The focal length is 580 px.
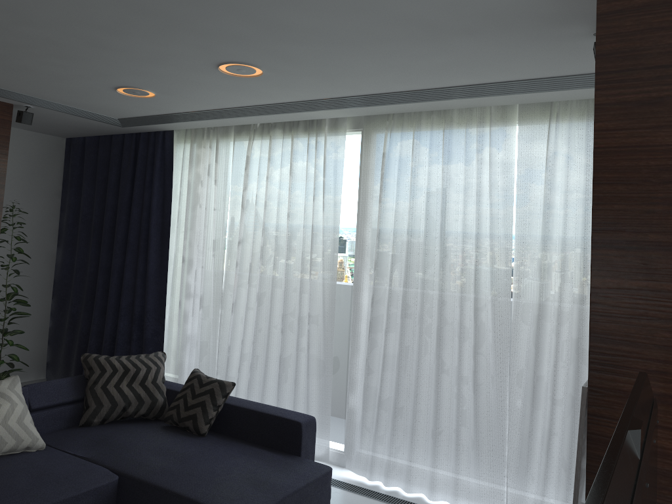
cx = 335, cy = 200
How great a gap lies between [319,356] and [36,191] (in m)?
3.43

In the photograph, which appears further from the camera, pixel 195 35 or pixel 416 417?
pixel 416 417

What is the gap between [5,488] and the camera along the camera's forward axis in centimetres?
285

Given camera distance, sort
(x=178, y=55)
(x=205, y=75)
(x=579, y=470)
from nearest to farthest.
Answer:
1. (x=579, y=470)
2. (x=178, y=55)
3. (x=205, y=75)

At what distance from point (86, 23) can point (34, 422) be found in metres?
2.52

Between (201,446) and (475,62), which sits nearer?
(475,62)

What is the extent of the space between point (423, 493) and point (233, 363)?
5.86 ft

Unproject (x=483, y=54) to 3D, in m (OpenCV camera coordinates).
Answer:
(0.71, -0.70, 2.77)

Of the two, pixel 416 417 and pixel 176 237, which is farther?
pixel 176 237

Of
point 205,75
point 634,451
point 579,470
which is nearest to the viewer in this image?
point 634,451

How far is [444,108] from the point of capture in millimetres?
3863

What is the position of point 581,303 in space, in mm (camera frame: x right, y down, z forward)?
(1420, 598, 3358)

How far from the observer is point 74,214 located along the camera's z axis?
587 cm

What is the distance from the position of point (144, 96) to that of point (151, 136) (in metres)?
1.45

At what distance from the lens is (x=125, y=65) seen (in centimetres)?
330

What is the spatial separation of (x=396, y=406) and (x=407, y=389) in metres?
0.14

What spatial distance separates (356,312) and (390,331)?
0.93ft

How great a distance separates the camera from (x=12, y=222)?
556cm

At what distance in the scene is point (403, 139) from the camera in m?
4.09

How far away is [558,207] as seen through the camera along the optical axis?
11.6 ft

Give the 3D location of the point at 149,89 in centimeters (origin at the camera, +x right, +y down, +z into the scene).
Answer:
(-122, -73, 381)

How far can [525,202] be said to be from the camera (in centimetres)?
361

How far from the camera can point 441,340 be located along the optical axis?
377cm
